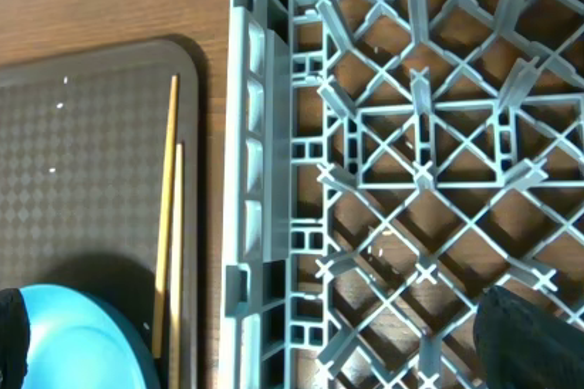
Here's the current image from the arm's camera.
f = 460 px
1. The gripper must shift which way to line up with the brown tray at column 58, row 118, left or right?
left
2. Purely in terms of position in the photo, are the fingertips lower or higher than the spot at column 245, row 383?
higher
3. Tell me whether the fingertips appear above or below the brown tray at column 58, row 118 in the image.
below
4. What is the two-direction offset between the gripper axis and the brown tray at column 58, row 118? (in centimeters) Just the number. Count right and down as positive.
[-19.7, 8.2]
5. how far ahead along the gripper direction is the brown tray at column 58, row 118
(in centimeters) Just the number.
35.7
